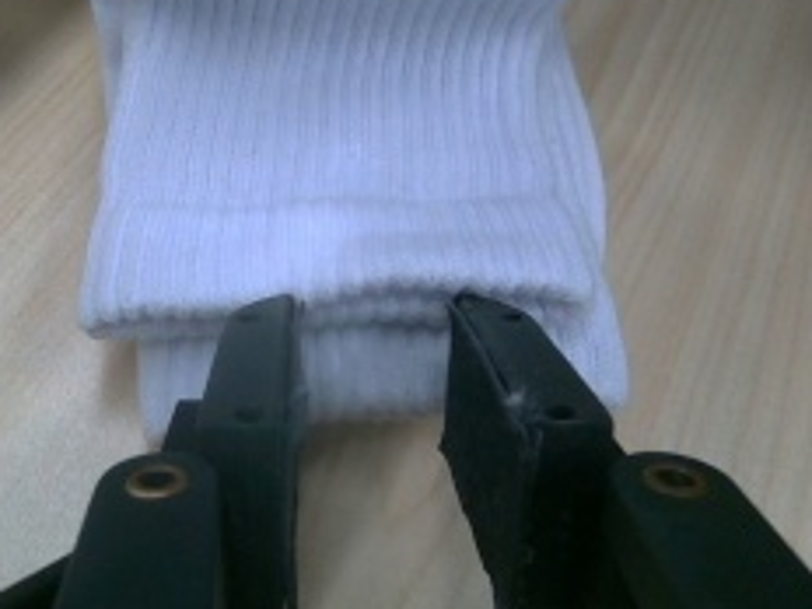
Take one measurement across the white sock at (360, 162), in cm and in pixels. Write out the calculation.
Actual span: about 7.2 cm
Opposite edges: (106, 162), (596, 162)
Span in the image = 596 - 106 = 490 px
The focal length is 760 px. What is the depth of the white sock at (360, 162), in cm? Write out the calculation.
Distance from the camera = focal length * actual span / span in the image = 760 * 7.2 / 490 = 11.2 cm
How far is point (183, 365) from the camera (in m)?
0.100
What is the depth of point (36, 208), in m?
0.132
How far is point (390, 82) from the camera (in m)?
0.114
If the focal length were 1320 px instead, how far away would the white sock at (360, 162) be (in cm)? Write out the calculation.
Distance from the camera = focal length * actual span / span in the image = 1320 * 7.2 / 490 = 19.4 cm
